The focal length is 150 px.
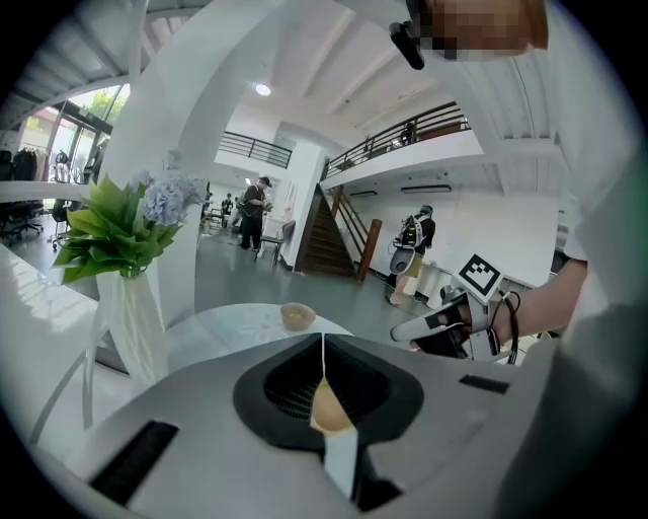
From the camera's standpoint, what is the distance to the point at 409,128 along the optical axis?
7.884 feet

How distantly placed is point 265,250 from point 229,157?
147.45 inches

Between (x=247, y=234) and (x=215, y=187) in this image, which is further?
(x=215, y=187)

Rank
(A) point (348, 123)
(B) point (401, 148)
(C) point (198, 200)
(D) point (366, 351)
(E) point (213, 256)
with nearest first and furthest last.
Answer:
(D) point (366, 351) < (C) point (198, 200) < (E) point (213, 256) < (B) point (401, 148) < (A) point (348, 123)

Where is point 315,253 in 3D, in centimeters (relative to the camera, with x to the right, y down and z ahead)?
(-16.8, -9.9, 295.8)

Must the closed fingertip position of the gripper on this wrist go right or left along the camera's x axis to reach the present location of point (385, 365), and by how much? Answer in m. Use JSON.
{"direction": "right", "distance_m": 0.020}

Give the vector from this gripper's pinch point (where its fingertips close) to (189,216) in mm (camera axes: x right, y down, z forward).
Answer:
(-383, -173, 229)

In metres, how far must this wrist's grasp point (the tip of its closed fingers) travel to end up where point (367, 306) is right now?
2.034

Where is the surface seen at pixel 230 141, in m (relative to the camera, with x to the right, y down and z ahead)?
(-3.053, -3.841, 3.799)

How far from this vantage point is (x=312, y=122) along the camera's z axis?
434.3 centimetres

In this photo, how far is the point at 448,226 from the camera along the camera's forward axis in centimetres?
256.0

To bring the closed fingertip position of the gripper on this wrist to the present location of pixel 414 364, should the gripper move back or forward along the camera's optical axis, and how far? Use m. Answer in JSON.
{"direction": "back", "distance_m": 0.054}

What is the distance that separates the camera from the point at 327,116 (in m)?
4.354

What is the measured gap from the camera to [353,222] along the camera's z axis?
11.977 ft

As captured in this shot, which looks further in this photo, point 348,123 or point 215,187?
point 348,123

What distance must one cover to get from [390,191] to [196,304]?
4513 mm

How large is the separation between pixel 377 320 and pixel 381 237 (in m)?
2.771

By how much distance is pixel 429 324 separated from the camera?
0.181 m

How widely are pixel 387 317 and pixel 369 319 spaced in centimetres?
32.7

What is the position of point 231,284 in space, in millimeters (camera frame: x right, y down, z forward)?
(-1048, 287, 1569)

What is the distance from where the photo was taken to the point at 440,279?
2378mm

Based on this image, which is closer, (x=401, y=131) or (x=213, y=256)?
(x=213, y=256)

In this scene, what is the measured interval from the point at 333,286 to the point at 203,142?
7.450 ft

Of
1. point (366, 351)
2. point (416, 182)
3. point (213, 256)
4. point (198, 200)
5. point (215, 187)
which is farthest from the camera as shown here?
point (215, 187)

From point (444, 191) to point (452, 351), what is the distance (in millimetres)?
3445

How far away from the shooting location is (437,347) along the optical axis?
0.182 metres

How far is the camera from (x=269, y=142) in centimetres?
430.7
